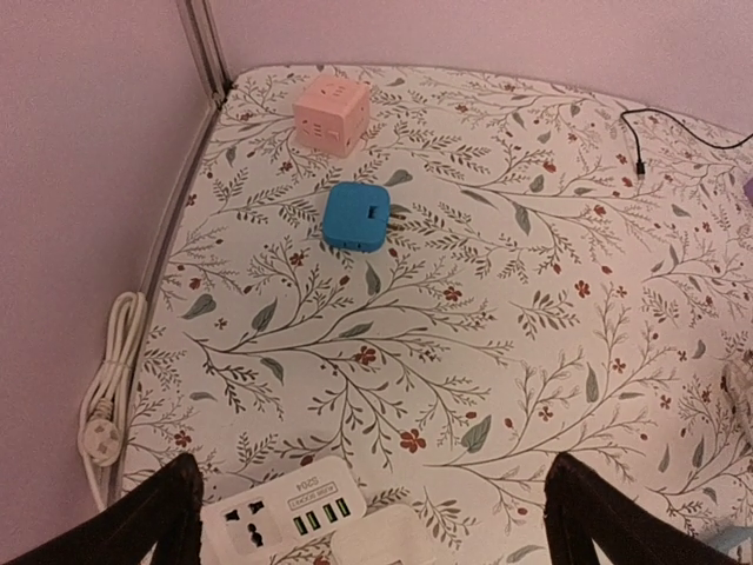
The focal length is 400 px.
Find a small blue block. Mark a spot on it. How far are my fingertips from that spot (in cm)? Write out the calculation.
Where the fingertips would meet: pixel (373, 484), depth ≈ 9.3 cm
Small blue block: pixel (357, 212), depth ≈ 35.6 cm
Ahead = object depth − fingertip depth = 35.6 − 9.3 = 26.3 cm
Right of the fingertips ≈ -1.4 cm
Down from the fingertips ≈ -11.0 cm
Total distance = √(ahead² + right² + down²) = √(26.3² + (-1.4)² + (-11.0)²) = 28.5 cm
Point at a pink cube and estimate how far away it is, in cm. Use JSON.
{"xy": [331, 112], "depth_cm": 35.8}
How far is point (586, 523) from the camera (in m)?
0.07
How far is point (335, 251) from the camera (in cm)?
35.6
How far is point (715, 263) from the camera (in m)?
0.35
